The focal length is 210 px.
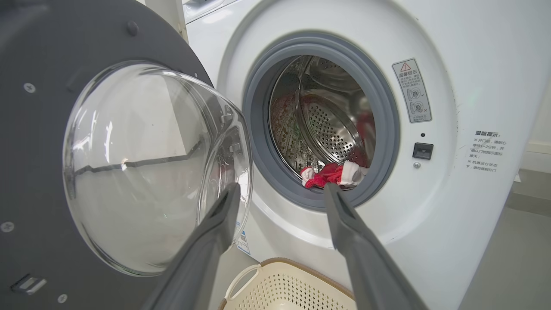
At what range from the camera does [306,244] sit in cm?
50.1

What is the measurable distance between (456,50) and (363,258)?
270 millimetres

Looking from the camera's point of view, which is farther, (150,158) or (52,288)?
(150,158)

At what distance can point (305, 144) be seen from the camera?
0.81 metres

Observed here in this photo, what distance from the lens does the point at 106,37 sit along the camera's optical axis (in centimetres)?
21.4

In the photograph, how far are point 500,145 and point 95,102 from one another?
1.373 feet

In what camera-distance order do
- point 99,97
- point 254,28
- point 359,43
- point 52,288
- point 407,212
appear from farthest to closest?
point 254,28 > point 407,212 > point 359,43 > point 99,97 > point 52,288

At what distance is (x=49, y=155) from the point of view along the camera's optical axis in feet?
0.55

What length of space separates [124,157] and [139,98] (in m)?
0.07

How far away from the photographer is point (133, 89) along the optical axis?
0.23m

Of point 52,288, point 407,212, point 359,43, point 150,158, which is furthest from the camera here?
point 407,212

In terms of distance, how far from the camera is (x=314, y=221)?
47.9 cm

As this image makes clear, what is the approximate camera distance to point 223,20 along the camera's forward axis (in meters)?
0.41

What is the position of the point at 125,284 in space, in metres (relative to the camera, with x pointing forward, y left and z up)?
(0.232, 0.169, -0.126)

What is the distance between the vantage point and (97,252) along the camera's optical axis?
204 millimetres

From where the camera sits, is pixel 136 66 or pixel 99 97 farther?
pixel 136 66

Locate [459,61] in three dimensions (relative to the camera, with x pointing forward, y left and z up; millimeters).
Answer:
(215, -197, 119)

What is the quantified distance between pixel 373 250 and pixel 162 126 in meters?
0.26

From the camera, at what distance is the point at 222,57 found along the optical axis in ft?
1.46

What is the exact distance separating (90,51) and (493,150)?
1.424ft

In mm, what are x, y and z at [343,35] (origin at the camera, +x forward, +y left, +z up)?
(295, -97, 195)

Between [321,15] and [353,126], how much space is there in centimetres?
45.9

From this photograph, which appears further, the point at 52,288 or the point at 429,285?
the point at 429,285
